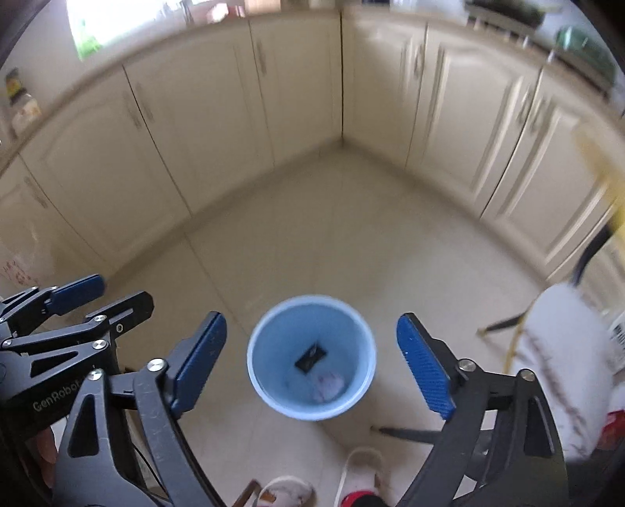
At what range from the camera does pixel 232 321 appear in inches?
24.98

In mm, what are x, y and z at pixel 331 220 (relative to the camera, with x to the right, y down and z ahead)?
(77, -103, 813)

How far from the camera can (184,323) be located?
2.064 feet

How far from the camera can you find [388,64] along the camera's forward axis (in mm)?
657

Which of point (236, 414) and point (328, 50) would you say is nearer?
point (236, 414)

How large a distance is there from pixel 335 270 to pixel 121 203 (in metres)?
0.764

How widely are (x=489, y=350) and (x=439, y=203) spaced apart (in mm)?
573

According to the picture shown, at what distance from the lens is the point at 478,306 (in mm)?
596

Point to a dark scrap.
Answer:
(310, 357)

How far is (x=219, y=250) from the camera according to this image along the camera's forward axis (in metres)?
0.772

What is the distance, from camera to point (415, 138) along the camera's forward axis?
2.639ft

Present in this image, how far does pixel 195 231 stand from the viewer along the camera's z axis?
2.716ft

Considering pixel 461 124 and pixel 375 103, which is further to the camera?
pixel 375 103

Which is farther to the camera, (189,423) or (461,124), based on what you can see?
(461,124)

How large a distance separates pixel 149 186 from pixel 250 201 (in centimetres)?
39.5

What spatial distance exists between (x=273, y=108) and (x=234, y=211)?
1.398 ft

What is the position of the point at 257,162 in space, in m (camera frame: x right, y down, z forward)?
(-0.214, -0.366, 0.937)

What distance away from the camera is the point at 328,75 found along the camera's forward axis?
812 mm
